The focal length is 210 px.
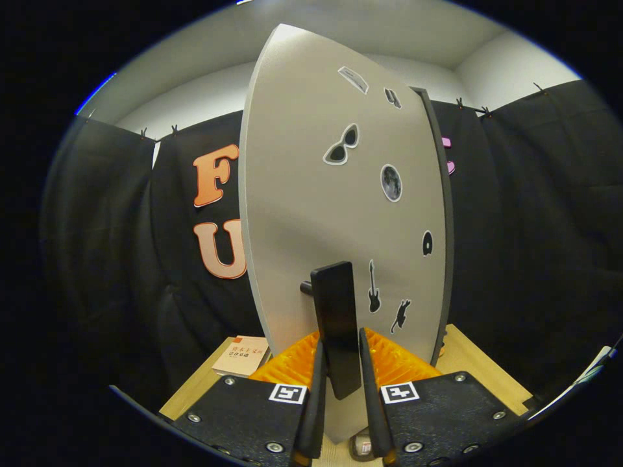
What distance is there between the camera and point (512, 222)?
68.8 cm

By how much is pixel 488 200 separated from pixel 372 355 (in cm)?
108.1

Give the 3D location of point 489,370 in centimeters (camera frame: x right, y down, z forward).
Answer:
(54.2, 50.4, 34.4)

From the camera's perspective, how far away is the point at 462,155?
78.0 centimetres

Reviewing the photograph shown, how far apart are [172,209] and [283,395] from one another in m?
1.13

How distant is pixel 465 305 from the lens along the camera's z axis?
80.1 centimetres

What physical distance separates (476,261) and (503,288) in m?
0.27

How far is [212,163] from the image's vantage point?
2.965 feet

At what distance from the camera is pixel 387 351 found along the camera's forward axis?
0.329 feet

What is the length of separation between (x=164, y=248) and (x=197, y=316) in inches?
17.19

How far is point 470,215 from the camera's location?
790 mm

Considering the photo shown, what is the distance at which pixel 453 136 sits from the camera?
780 mm

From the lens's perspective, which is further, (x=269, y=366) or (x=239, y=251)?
(x=239, y=251)

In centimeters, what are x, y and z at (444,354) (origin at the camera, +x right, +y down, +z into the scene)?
(47.2, 51.6, 54.5)

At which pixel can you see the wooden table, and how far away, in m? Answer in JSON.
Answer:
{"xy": [474, 363], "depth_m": 0.422}

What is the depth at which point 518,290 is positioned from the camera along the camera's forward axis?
2.071 feet

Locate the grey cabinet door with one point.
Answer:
[324, 214]

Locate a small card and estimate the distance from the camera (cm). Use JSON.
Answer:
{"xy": [242, 355], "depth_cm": 59.1}

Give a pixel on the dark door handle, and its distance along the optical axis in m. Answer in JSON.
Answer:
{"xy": [337, 324], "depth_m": 0.128}

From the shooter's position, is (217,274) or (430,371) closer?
(430,371)

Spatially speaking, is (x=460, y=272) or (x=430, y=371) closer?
(x=430, y=371)
